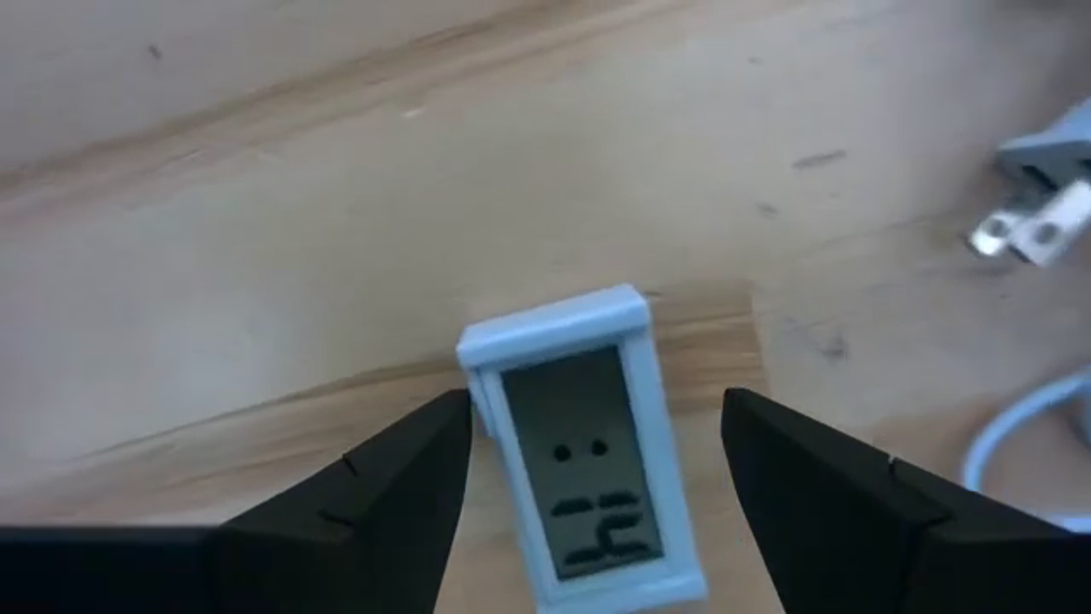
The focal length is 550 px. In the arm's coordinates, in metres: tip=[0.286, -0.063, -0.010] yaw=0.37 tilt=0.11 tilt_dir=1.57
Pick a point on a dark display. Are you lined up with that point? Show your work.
Dark display: at (580, 452)
Going straight down, the gripper lands at: (601, 408)
Gap right in the picture ≈ -0.005 m
Gap up in the picture ≈ -0.007 m
Picture right, in the arm's axes = (cos(yaw), sin(yaw)) = (cos(0.37), sin(0.37)) = (0.932, 0.362)
Picture up, in the arm's axes = (-sin(yaw), cos(yaw)) = (-0.362, 0.932)
Move = gap right * picture right + gap up * picture up = -0.005 * (0.932, 0.362) + (-0.007) * (-0.362, 0.932) = (-0.002, -0.008) m
Target = tip + move = (0.286, -0.063) + (-0.002, -0.008) = (0.284, -0.071) m
Length of the move = sqrt((-0.002)^2 + (-0.008)^2) = 0.008 m
Lined up (within 0.02 m)? 0.008 < 0.02, so yes
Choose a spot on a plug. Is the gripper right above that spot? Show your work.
Plug: at (1023, 203)
Going straight down, the gripper lands at: (601, 408)
Gap right in the picture ≈ 0.076 m
Gap up in the picture ≈ 0.039 m
Picture right, in the arm's axes = (cos(yaw), sin(yaw)) = (cos(0.37), sin(0.37)) = (0.932, 0.362)
Picture up, in the arm's axes = (-sin(yaw), cos(yaw)) = (-0.362, 0.932)
Move = gap right * picture right + gap up * picture up = 0.076 * (0.932, 0.362) + 0.039 * (-0.362, 0.932) = (0.057, 0.064) m
Target = tip + move = (0.286, -0.063) + (0.057, 0.064) = (0.343, 0.001) m
Length of the move = sqrt(0.057^2 + 0.064^2) = 0.086 m
Lined up (within 0.02 m)? 0.086 >= 0.02, so no
